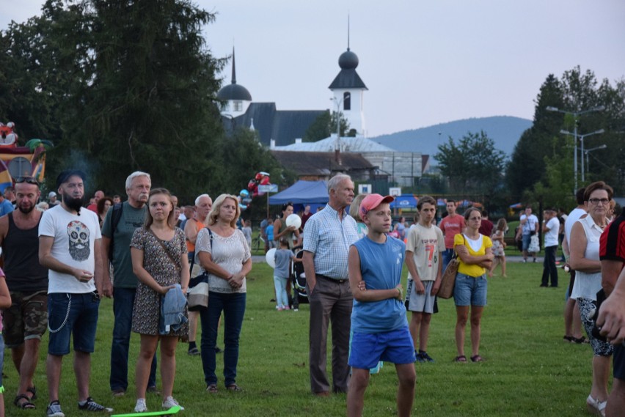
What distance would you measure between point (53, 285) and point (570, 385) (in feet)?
17.0

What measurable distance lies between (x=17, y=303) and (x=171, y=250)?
1573 mm

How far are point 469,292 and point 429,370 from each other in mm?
1091

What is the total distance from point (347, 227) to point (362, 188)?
82.5 ft

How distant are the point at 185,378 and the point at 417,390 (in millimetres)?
2538

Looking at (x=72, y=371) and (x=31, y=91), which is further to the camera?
(x=31, y=91)

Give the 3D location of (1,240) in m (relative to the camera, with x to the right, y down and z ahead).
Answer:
(-2.84, 0.29, 8.12)

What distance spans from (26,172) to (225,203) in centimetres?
1278

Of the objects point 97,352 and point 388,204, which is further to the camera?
point 97,352

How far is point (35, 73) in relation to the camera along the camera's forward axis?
160ft

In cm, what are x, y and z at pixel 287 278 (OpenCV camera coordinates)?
(-50, 138, 1738)

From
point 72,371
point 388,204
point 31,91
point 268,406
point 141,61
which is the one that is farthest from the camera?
point 31,91

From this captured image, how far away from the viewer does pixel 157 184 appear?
119ft

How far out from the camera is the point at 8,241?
8.11 metres

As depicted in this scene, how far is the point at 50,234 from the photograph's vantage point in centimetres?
743

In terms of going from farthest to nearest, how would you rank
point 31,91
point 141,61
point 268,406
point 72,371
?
point 31,91
point 141,61
point 72,371
point 268,406

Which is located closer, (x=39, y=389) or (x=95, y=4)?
(x=39, y=389)

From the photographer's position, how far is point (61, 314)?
7488 mm

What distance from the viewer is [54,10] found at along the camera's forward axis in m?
46.9

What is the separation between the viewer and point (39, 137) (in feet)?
161

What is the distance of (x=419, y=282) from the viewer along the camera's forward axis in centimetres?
1021

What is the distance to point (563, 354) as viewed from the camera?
11258 mm

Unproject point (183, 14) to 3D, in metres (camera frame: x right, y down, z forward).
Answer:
(-5.16, -7.75, 35.41)
